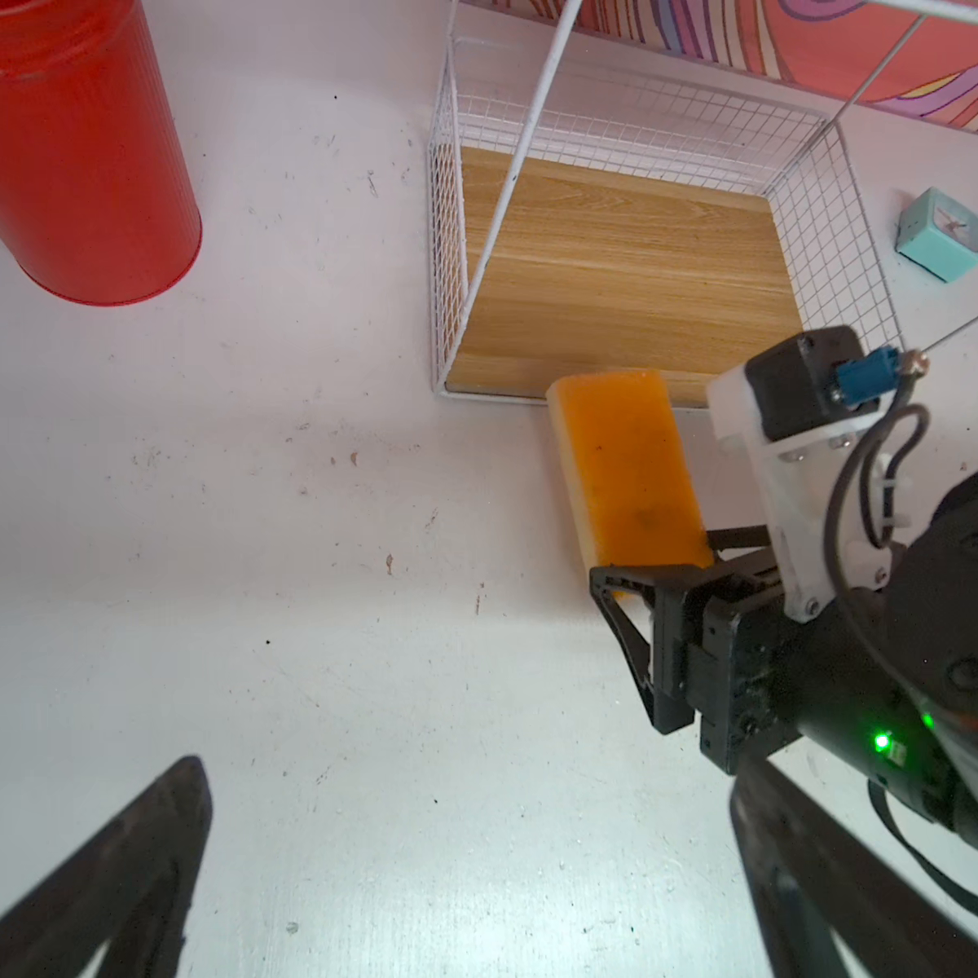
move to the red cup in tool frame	left by 169 millimeters, up by 119 millimeters, forward by 194 millimeters
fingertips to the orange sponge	234 millimeters
